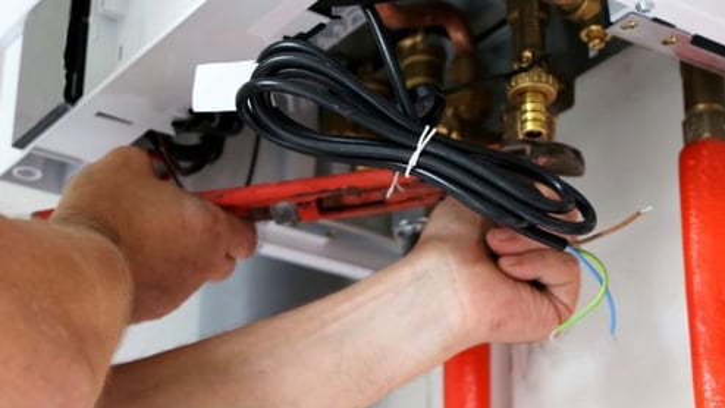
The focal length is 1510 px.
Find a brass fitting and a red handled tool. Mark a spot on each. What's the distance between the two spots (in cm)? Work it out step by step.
Brass fitting: at (705, 104), depth: about 118.1 cm
Red handled tool: at (320, 197), depth: about 124.9 cm
Offset across the image: about 31.5 cm
Depth offset = 124.9 - 118.1 = 6.8 cm
Total distance = sqrt(offset across the image^2 + depth offset^2) = sqrt(31.5^2 + 6.8^2) = 32.2 cm
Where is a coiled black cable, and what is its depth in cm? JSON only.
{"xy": [402, 132], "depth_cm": 103.8}
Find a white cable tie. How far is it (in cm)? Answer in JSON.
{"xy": [413, 159], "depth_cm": 103.8}
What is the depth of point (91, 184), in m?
1.252
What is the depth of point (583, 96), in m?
1.402
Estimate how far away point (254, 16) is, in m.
1.118
